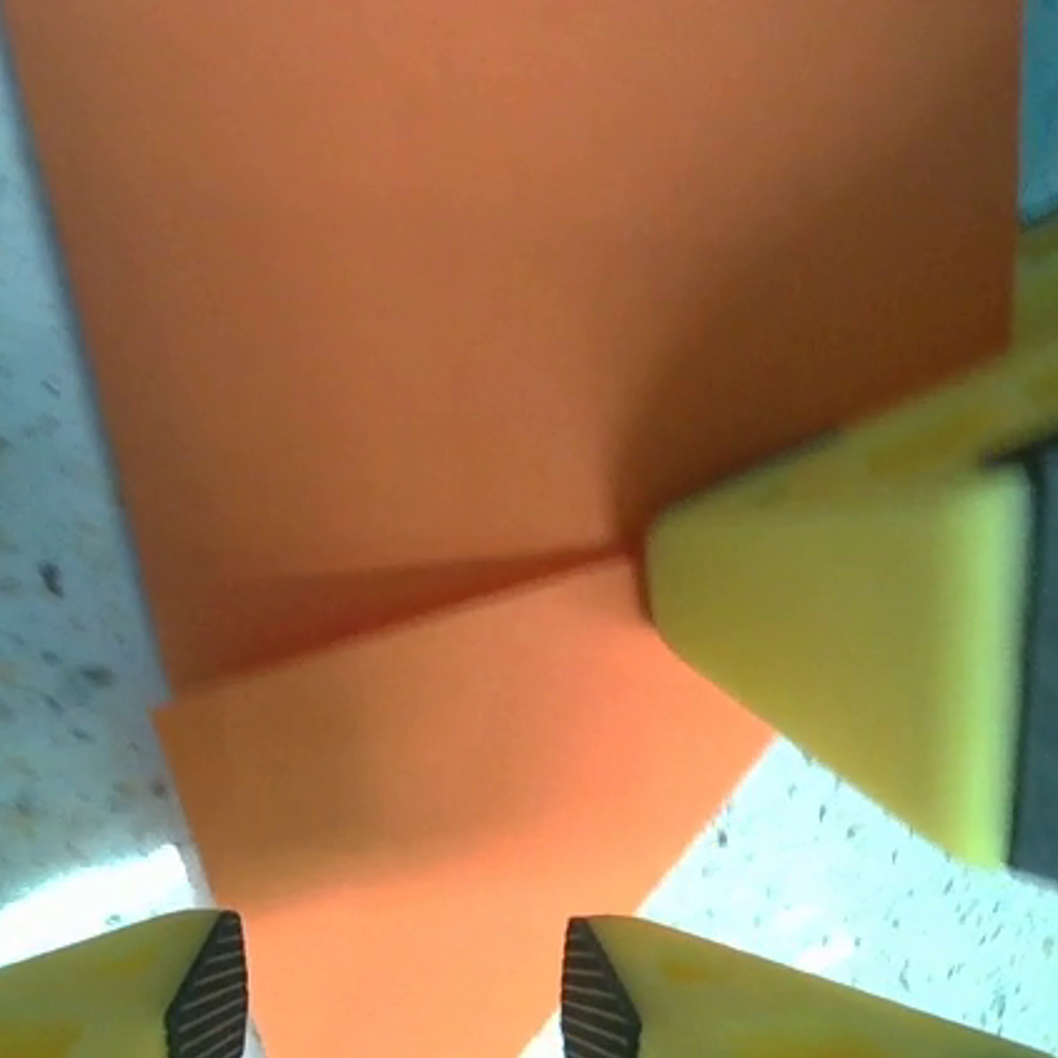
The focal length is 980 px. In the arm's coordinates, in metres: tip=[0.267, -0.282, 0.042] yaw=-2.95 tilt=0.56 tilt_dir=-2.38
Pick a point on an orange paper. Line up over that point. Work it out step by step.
Orange paper: pixel (427, 790)
Where the gripper would land: (314, 865)
Error right in the picture ≈ 0.013 m
Error up in the picture ≈ 0.008 m
Picture right, in the arm's axes = (cos(yaw), sin(yaw)) = (cos(-2.95), sin(-2.95)) = (-0.982, -0.190)
Picture up, in the arm's axes = (-sin(yaw), cos(yaw)) = (0.190, -0.982)
Move = error right × picture right + error up × picture up = 0.013 × (-0.982, -0.190) + 0.008 × (0.190, -0.982) = (-0.011, -0.010) m
Goal = tip + move = (0.267, -0.282) + (-0.011, -0.010) = (0.256, -0.292) m
Length of the move = √((-0.011)² + (-0.010)²) = 0.015 m
Lined up already (within 0.02 m)? 0.015 < 0.02, so yes
